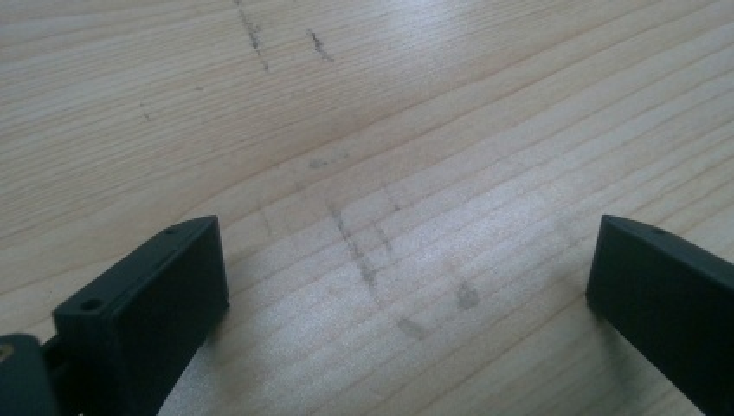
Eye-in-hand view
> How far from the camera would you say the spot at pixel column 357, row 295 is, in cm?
10.3
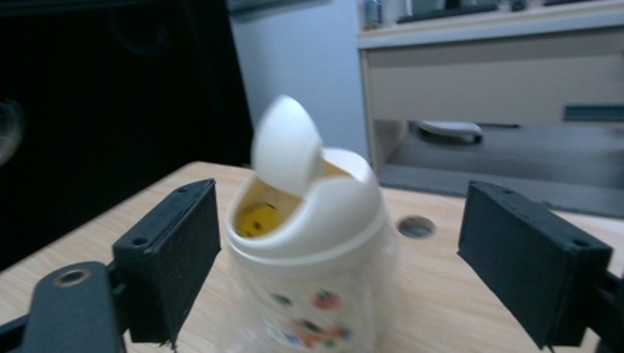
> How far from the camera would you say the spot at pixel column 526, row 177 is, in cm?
152.0
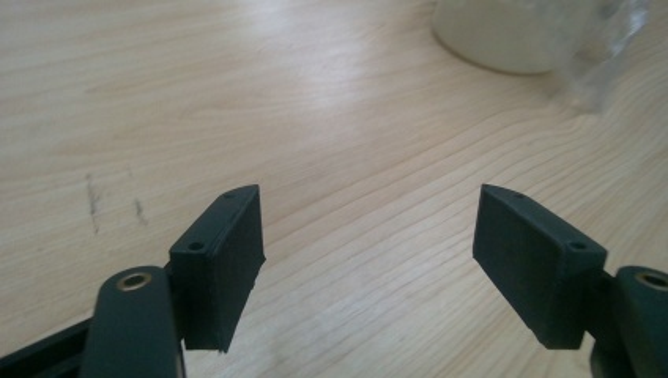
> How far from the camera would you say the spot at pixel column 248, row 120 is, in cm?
23.1
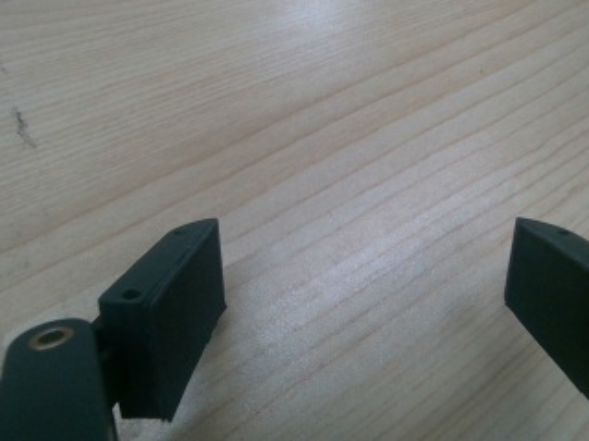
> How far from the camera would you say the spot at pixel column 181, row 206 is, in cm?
12.8
